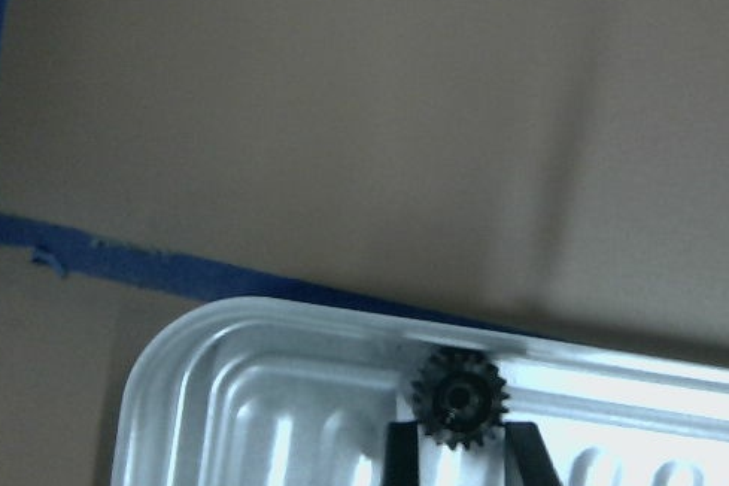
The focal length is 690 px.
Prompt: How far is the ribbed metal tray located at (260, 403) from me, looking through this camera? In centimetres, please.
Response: 16.3

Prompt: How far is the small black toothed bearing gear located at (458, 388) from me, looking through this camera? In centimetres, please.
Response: 15.8

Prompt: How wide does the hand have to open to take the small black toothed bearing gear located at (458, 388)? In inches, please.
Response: 0.8

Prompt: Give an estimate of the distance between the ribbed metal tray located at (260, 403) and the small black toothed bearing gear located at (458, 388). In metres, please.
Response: 0.047

